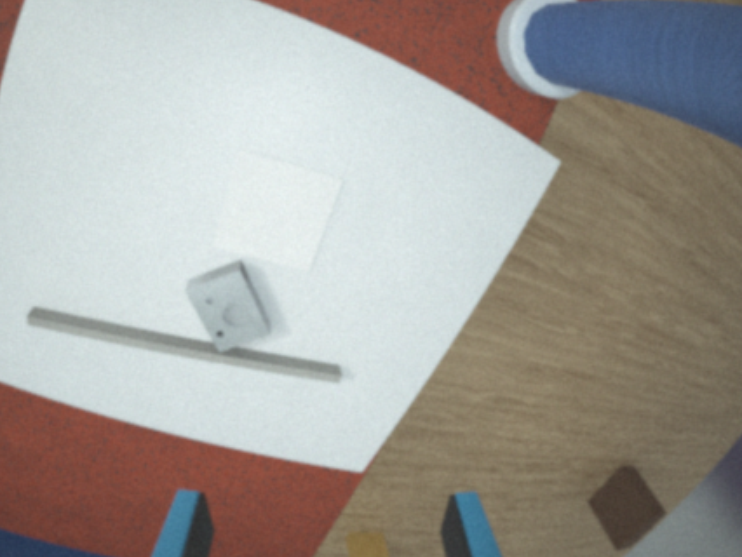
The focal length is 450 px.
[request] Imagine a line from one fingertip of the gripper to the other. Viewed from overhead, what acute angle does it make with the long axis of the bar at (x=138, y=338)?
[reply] 17 degrees
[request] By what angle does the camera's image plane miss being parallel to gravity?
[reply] 60 degrees
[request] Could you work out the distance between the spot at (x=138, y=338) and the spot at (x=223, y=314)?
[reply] 8 centimetres
